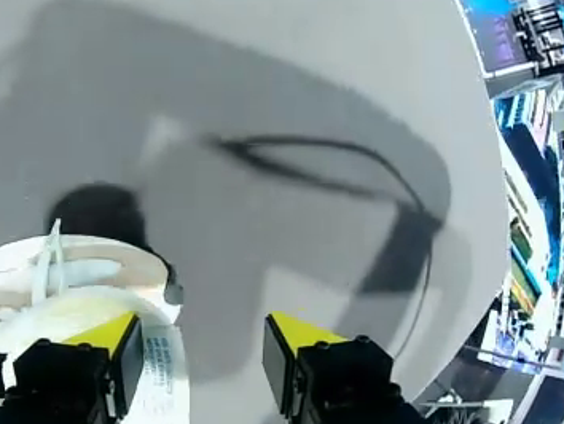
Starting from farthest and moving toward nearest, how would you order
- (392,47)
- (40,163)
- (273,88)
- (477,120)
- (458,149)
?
(477,120)
(458,149)
(392,47)
(273,88)
(40,163)

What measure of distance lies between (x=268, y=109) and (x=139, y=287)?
17.7cm

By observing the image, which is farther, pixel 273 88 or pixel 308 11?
pixel 308 11

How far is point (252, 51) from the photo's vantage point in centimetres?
26.2

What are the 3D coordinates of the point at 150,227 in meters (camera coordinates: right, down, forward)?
(-0.090, 0.011, 0.220)

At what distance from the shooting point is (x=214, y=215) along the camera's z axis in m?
0.246

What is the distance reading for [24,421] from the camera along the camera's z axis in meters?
0.048

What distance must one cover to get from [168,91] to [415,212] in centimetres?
30.6

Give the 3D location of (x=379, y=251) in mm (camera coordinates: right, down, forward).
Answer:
(106, 42, 351)

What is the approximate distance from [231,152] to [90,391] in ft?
0.689

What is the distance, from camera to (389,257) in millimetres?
361

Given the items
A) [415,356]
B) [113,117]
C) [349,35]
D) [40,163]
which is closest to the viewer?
[40,163]

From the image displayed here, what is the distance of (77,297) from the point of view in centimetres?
12.5

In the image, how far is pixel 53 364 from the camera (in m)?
0.065

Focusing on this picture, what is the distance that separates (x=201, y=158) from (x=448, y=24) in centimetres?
52.6

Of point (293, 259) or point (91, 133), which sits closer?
point (91, 133)

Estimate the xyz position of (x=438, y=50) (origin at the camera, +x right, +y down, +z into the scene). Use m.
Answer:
(0.260, -0.240, 0.446)

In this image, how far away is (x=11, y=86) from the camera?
16.0cm

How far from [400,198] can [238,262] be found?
0.688 feet

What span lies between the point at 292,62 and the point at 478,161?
400 millimetres

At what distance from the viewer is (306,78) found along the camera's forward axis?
0.293 meters

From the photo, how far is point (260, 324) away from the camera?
0.892 feet

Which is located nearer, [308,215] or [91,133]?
[91,133]
